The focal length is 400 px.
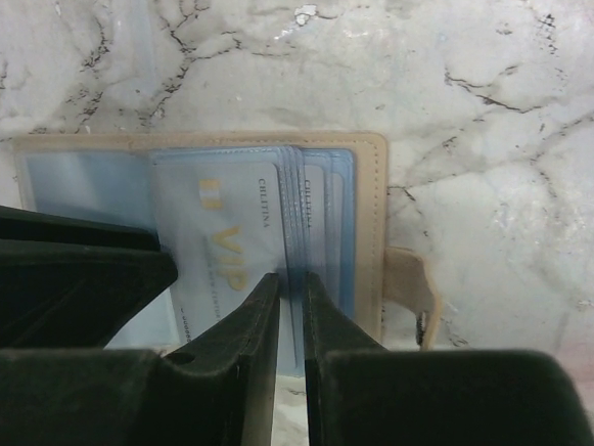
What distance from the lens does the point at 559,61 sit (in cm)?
11.4

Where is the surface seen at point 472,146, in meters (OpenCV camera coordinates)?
(0.057, -0.025, 0.128)

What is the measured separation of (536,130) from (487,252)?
4.2cm

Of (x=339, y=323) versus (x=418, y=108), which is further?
(x=418, y=108)

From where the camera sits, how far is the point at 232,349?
0.080m

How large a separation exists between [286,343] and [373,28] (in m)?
0.118

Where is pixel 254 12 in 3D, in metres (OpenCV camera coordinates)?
(-0.014, -0.070, 0.135)

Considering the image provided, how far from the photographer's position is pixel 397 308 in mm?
153

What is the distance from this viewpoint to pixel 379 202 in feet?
0.464

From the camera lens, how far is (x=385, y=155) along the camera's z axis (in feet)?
0.449

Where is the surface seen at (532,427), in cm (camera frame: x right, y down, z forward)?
(1.8, 1.5, 2.9)

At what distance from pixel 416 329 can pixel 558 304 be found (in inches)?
1.97

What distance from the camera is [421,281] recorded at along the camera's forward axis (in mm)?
142

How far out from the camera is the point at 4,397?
0.106 ft

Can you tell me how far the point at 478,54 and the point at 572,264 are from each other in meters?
0.075

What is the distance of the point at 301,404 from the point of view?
0.184 metres

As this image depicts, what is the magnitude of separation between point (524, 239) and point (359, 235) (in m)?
0.056

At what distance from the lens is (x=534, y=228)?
0.130 metres

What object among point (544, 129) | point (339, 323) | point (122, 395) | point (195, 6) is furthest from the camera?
point (195, 6)

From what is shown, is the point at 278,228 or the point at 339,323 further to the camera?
the point at 278,228

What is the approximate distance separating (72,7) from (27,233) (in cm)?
8.7

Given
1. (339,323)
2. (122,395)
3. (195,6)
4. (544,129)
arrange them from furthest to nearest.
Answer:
(195,6) > (544,129) > (339,323) > (122,395)

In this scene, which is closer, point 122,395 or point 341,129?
point 122,395
